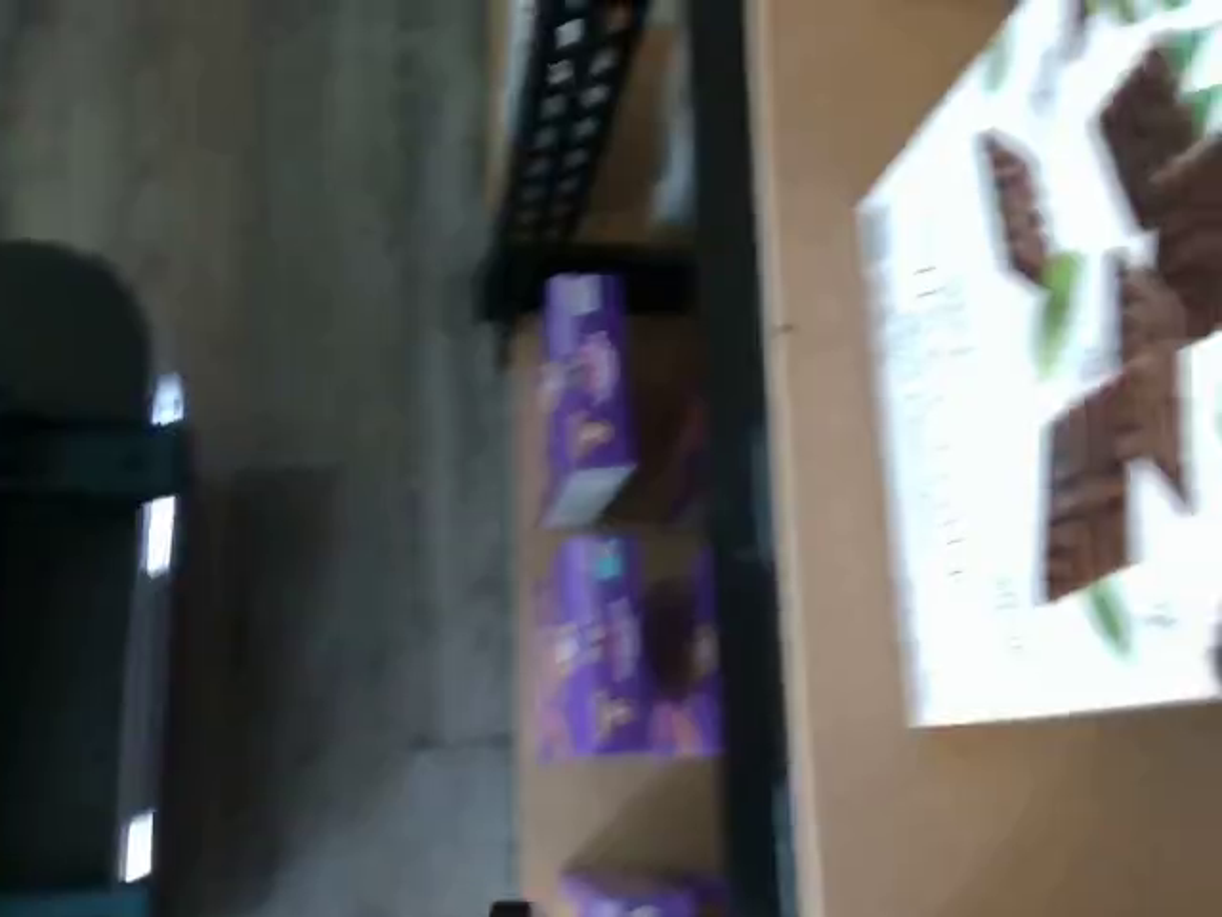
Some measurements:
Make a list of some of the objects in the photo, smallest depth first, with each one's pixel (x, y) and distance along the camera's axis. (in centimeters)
black plastic basket: [581, 56], 67.6 cm
purple box: [596, 688], 73.1 cm
purple box: [592, 447], 77.0 cm
purple box: [686, 719], 82.7 cm

